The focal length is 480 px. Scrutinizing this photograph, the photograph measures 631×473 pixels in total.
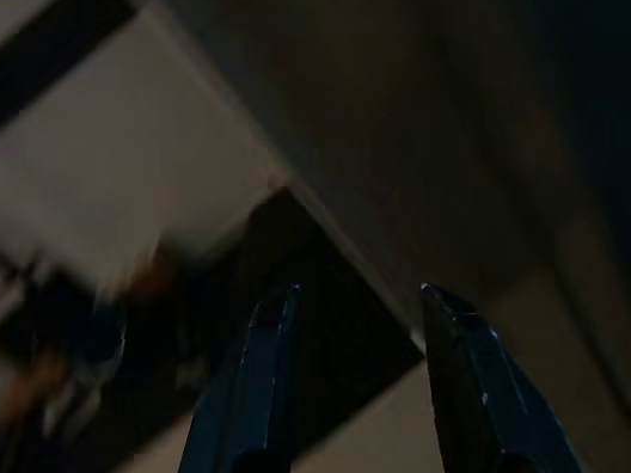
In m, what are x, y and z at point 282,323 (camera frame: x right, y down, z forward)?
(-0.006, 0.015, 0.086)

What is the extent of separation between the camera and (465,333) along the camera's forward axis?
85mm

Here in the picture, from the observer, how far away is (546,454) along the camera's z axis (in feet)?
0.211

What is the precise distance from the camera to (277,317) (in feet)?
0.285

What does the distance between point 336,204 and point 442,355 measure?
73.1 cm

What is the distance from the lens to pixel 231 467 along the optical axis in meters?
0.065

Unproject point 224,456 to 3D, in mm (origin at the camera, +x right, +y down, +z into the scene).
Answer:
(-13, 31, 66)

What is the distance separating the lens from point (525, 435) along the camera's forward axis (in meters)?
0.067

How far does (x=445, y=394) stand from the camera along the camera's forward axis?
0.089 m

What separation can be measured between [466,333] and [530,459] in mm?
25

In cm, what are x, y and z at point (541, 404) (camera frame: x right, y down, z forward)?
(3.5, 2.6, 7.2)

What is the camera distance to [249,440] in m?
0.067

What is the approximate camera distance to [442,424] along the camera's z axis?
9.1 centimetres

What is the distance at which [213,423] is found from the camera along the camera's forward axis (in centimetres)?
7.0
